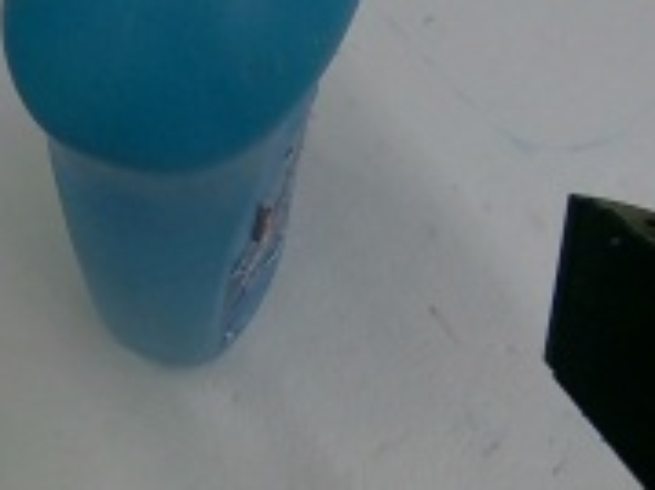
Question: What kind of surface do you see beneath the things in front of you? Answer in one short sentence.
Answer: It is a flat, whitish surface with some faint marks and scuffs.

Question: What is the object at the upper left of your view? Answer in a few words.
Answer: A blue plastic bottle

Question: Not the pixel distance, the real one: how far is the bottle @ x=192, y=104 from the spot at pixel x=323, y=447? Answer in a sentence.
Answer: They're about 7 inches apart.

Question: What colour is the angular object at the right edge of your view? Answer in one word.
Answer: Black

